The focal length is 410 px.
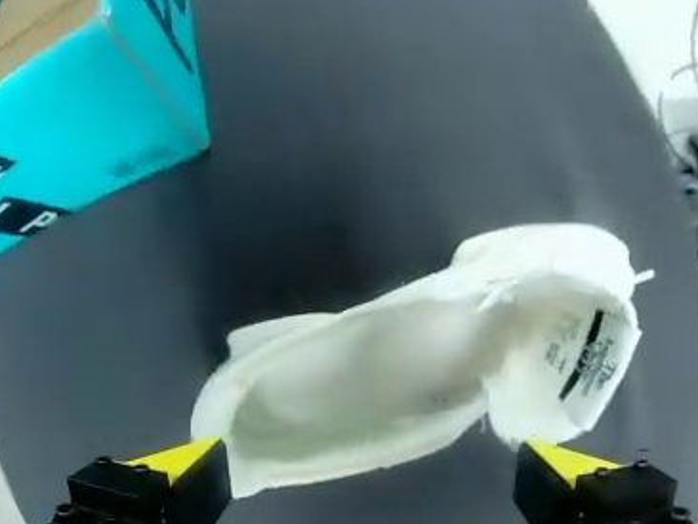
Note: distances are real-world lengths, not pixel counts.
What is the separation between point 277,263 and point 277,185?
0.05 meters

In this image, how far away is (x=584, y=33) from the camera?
11.93 inches

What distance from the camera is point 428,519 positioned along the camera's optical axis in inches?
9.78

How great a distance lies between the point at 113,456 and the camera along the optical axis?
0.25 metres

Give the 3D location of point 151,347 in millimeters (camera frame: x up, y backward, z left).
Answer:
(-58, -258, 142)

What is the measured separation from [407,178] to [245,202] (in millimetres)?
114

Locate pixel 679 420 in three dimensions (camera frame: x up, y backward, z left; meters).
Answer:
(-0.144, -0.262, -0.312)

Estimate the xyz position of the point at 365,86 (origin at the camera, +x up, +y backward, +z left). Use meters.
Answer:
(0.133, -0.284, -0.011)

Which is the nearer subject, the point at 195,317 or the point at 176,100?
the point at 176,100

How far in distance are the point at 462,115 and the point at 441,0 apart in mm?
123

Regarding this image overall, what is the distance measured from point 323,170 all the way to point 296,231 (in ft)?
0.15

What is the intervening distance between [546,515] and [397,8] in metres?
0.36

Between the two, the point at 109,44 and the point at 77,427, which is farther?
the point at 77,427

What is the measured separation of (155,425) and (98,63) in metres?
0.24

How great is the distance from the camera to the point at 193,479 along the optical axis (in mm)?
82

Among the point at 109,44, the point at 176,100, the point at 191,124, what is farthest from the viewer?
the point at 191,124

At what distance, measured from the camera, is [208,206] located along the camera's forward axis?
0.27 metres

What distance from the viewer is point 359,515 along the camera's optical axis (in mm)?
248

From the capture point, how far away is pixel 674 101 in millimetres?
762

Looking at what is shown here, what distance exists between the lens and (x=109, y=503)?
59 millimetres

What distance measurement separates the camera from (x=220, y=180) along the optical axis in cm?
27.3

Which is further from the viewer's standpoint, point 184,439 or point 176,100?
point 184,439

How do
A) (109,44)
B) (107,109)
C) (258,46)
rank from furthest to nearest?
(258,46)
(107,109)
(109,44)
